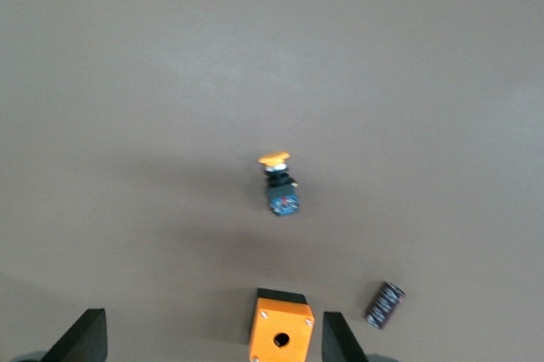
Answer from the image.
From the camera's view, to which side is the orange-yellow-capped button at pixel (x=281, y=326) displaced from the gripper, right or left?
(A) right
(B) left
A

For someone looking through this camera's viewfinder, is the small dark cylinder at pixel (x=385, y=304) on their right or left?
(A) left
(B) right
B

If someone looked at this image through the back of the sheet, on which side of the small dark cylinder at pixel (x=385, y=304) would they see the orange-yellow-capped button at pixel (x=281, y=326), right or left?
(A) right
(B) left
A

